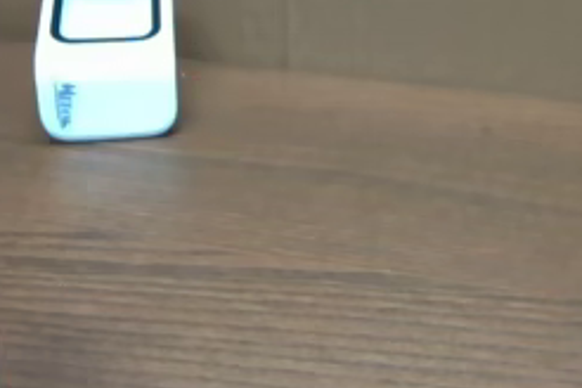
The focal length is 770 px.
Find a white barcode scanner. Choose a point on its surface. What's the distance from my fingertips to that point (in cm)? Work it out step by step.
Where the fingertips would meet: pixel (381, 387), depth ≈ 9.5 cm
White barcode scanner: pixel (102, 50), depth ≈ 50.8 cm
Forward = object depth - fingertip depth = 50.8 - 9.5 = 41.3 cm
Right of the fingertips ≈ -18.6 cm
Down from the fingertips ≈ -7.1 cm
Distance = sqrt(forward^2 + right^2 + down^2) = sqrt(41.3^2 + (-18.6)^2 + (-7.1)^2) = 45.8 cm
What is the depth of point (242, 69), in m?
0.650
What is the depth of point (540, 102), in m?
0.618
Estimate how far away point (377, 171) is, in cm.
50.6
